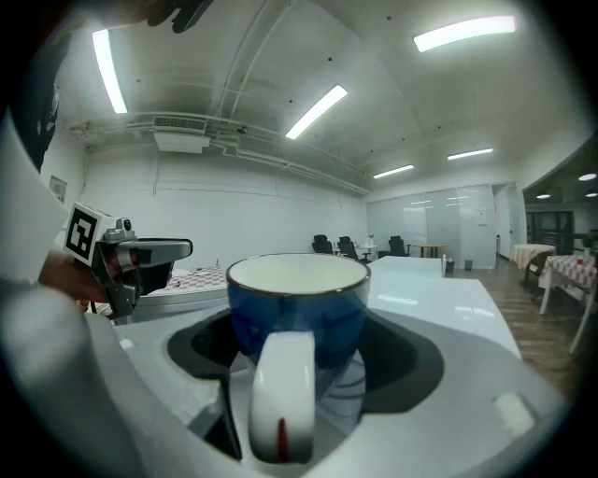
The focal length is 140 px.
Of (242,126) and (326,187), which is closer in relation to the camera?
(242,126)

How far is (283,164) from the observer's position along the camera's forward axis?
3.043m

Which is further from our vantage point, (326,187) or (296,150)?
(326,187)

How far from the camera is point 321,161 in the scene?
13.804 ft

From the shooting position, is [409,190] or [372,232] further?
[372,232]

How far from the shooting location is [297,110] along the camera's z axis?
2362 mm

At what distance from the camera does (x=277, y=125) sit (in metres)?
2.772

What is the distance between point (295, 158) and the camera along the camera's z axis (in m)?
3.651

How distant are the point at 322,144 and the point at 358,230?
341.2 cm

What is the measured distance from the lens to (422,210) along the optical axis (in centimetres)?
382.6

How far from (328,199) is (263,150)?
247.4 cm

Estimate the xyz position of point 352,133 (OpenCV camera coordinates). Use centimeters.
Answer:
(143.1, -283.8, 317.9)

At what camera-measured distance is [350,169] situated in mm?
4811

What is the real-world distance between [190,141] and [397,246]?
6221mm

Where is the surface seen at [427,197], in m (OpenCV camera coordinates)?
(4.240, -1.369, 3.648)

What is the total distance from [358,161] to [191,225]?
18.016 ft

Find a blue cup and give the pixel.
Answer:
[299, 313]

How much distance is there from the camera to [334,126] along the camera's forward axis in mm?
2932
